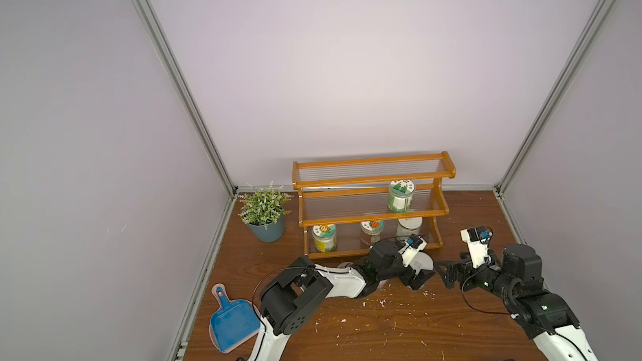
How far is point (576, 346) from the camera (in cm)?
46.1
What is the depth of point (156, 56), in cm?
82.7
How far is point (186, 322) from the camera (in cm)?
93.3
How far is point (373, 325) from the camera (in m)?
0.864
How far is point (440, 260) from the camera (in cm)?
69.4
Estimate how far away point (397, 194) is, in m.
0.902
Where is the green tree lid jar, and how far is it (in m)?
(400, 196), 0.904 m
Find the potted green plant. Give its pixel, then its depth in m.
(263, 211), 0.965 m
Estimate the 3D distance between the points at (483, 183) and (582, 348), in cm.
93.2
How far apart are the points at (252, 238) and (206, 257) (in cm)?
19.8
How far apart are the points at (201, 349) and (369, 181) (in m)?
0.687
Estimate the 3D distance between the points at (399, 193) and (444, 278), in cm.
31.8
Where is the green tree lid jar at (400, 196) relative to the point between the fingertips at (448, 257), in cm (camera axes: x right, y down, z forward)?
-9.9, -16.9, 15.8
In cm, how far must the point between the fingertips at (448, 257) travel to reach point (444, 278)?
8.4
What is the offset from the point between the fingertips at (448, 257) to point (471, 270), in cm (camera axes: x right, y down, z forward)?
1.6, 1.1, -10.3
